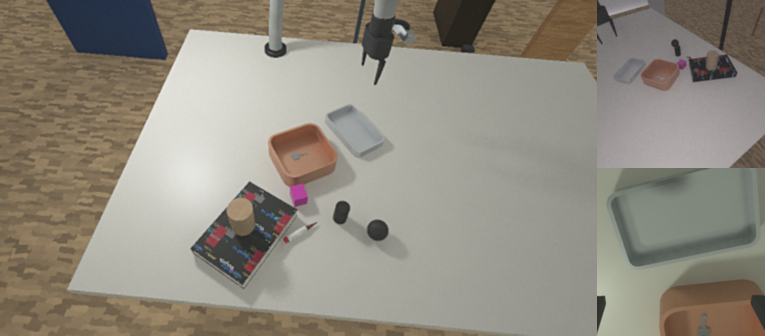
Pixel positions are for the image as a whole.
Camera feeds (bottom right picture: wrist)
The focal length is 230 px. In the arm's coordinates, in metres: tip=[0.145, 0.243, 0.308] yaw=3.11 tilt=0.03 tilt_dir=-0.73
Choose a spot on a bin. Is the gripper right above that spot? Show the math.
Bin: at (715, 317)
Going straight down, the gripper lands at: (670, 205)
Error right in the image ≈ 0.082 m
Error up in the image ≈ -0.197 m
Image right, in the arm's axes = (cos(yaw), sin(yaw)) = (cos(3.11), sin(3.11)) = (-1.000, 0.032)
Image up, in the arm's axes = (-sin(yaw), cos(yaw)) = (-0.032, -1.000)
Move = error right * image right + error up * image up = 0.082 * (-1.000, 0.032) + (-0.197) * (-0.032, -1.000) = (-0.076, 0.200) m
New position = tip + move = (0.145, 0.243) + (-0.076, 0.200) = (0.069, 0.443) m
Length of the move = sqrt((-0.076)^2 + 0.200^2) = 0.214 m
Lined up (within 0.02 m)? 0.214 >= 0.02, so no
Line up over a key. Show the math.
Key: at (704, 328)
Going straight down, the gripper lands at: (670, 205)
Error right in the image ≈ 0.063 m
Error up in the image ≈ -0.220 m
Image right, in the arm's axes = (cos(yaw), sin(yaw)) = (cos(3.11), sin(3.11)) = (-1.000, 0.032)
Image up, in the arm's axes = (-sin(yaw), cos(yaw)) = (-0.032, -1.000)
Move = error right * image right + error up * image up = 0.063 * (-1.000, 0.032) + (-0.220) * (-0.032, -1.000) = (-0.056, 0.222) m
New position = tip + move = (0.145, 0.243) + (-0.056, 0.222) = (0.089, 0.465) m
Length of the move = sqrt((-0.056)^2 + 0.222^2) = 0.229 m
Lined up before moving (within 0.02 m)? 0.229 >= 0.02, so no
